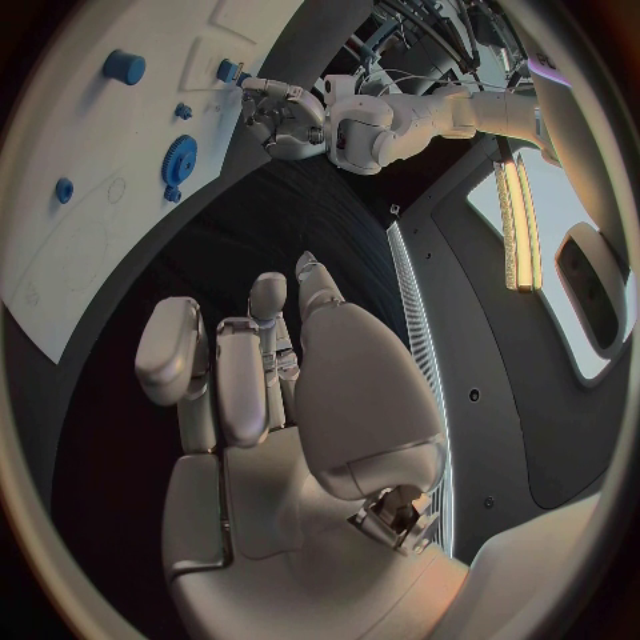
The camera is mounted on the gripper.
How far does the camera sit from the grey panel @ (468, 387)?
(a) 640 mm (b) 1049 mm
(b) 1049 mm
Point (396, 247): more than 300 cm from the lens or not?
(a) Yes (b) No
(b) No
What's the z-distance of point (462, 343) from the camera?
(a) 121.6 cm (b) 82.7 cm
(a) 121.6 cm
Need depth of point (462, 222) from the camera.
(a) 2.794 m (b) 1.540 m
(b) 1.540 m
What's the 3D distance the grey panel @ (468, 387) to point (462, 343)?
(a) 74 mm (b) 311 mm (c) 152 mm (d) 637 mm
(b) 311 mm
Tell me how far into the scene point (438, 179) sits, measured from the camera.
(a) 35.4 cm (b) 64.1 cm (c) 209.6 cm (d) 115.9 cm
(c) 209.6 cm
